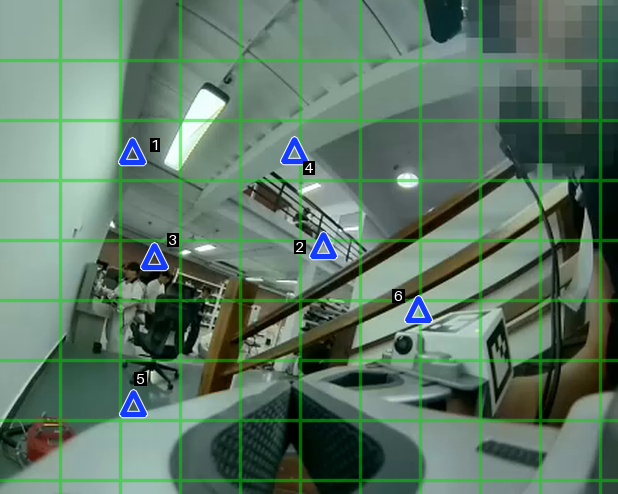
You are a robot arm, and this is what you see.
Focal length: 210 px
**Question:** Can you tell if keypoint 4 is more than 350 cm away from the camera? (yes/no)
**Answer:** no

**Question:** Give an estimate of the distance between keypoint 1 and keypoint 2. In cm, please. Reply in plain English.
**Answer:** They're about 380 cm apart.

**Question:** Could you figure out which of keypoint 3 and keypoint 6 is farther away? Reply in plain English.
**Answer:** Keypoint 3 is deeper.

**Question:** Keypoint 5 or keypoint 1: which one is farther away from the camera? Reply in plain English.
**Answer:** keypoint 1

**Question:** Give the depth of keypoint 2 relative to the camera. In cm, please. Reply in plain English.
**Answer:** Close to 466 cm.

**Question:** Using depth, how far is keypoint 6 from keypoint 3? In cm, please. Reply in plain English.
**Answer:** About 673 cm.

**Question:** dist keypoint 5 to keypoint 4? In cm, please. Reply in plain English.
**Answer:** My estimate is 256 cm.

